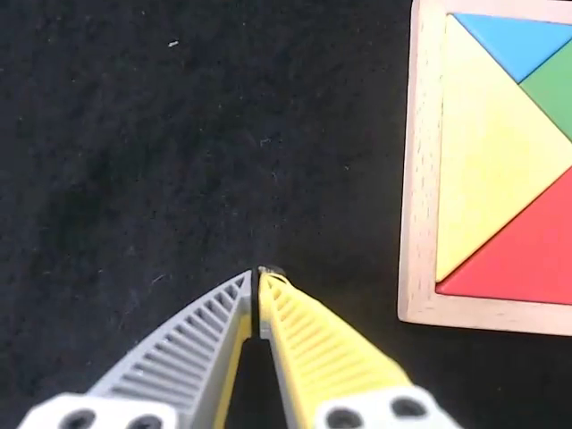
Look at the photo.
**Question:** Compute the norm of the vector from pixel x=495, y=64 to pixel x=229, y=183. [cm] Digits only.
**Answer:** 10.2

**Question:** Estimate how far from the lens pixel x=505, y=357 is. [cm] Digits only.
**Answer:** 13.6

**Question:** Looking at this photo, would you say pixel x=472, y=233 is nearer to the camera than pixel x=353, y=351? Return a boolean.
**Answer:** False

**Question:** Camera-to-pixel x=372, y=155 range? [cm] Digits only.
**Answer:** 14.1

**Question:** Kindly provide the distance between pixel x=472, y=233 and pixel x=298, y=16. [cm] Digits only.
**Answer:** 9.7

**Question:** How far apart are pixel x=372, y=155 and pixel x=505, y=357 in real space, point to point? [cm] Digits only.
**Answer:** 8.0

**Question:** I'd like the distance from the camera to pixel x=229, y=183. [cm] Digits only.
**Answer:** 14.0

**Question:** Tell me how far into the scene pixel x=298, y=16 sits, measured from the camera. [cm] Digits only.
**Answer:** 14.6

